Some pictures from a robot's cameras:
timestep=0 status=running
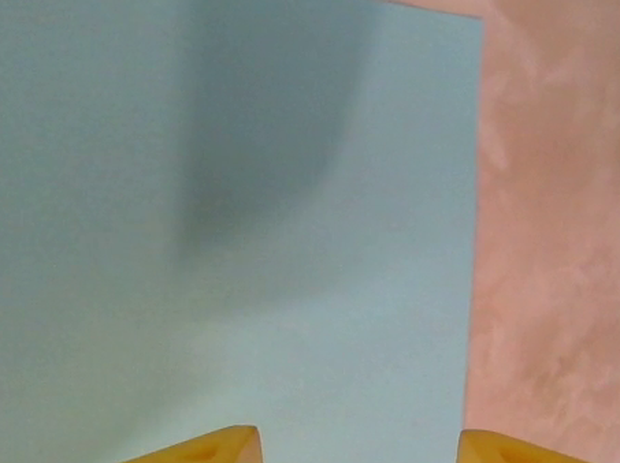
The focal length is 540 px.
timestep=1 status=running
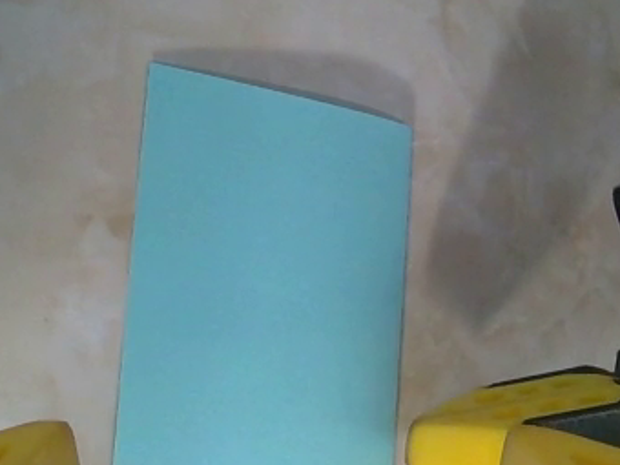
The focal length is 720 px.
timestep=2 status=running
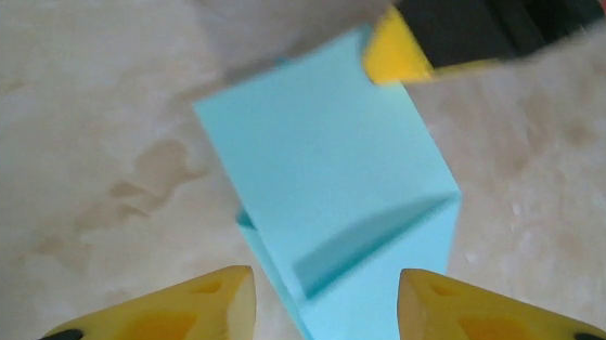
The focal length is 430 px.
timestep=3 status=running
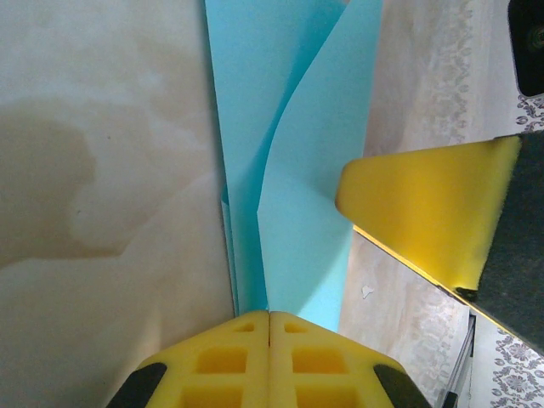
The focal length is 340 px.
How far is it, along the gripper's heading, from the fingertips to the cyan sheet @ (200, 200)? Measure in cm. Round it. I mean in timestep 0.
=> 2
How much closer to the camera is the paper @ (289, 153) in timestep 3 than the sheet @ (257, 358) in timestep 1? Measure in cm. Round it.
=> 11
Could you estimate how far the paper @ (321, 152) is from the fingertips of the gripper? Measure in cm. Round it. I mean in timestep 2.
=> 11
